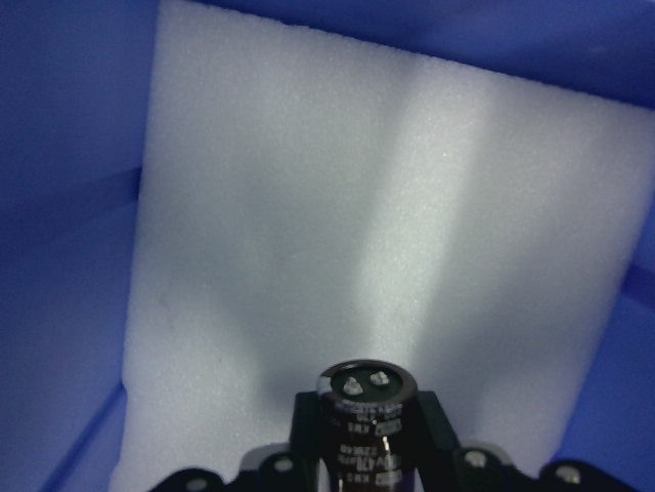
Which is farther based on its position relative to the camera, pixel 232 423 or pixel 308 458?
pixel 232 423

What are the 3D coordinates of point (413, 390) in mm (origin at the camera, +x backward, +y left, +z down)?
(-145, -25, 45)

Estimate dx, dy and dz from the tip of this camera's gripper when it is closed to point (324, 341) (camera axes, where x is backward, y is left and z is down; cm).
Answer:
(-3.5, 1.4, -1.9)

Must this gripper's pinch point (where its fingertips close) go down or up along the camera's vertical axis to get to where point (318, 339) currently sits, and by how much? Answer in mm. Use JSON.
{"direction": "up", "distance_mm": 20}

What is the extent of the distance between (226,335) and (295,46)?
0.374 feet

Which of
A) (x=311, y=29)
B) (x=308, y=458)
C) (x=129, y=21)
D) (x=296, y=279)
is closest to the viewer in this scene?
(x=308, y=458)

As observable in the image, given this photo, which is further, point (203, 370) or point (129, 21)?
point (203, 370)

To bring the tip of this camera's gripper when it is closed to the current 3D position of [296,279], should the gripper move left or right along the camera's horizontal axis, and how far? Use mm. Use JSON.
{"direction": "left", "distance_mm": 26}

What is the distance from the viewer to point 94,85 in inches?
5.20

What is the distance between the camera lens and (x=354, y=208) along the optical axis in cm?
18.1

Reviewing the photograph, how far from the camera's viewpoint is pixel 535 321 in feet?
0.642

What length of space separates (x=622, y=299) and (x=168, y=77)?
19.5cm

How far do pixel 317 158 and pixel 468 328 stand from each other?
9.3 centimetres

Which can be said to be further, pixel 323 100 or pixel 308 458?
pixel 323 100

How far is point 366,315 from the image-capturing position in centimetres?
19.3

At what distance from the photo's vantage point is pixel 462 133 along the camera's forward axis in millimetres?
175

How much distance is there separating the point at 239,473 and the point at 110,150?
103 millimetres

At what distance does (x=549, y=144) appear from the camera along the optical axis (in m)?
0.177

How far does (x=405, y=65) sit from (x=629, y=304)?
128 mm

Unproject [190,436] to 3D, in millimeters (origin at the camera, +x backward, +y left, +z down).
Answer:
(-204, 62, 83)

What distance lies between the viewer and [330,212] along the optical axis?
0.181 meters

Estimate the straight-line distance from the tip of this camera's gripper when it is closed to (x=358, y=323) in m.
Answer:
0.043

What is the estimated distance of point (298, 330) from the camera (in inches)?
7.62

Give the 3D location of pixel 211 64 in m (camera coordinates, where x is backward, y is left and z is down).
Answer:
(-0.166, 0.043, -0.063)

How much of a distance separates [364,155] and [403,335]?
76mm

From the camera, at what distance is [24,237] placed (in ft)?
0.375

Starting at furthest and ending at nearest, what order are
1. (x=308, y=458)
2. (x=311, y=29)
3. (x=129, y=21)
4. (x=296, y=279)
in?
(x=296, y=279)
(x=311, y=29)
(x=129, y=21)
(x=308, y=458)
